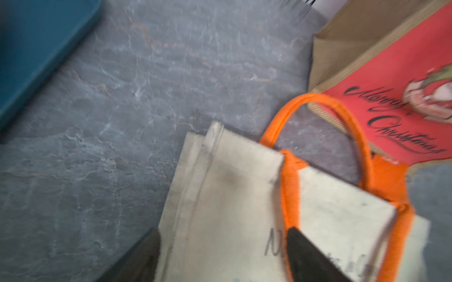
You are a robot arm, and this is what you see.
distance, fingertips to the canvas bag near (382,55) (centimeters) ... 24.4
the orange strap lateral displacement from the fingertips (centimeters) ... right 23.9
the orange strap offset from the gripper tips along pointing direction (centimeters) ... 11.7
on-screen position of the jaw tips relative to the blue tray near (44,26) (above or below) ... below
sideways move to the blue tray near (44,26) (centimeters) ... left 15.3
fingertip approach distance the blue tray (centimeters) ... 10.0
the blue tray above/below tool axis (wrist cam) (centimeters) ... up 11.0
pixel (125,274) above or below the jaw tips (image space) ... below
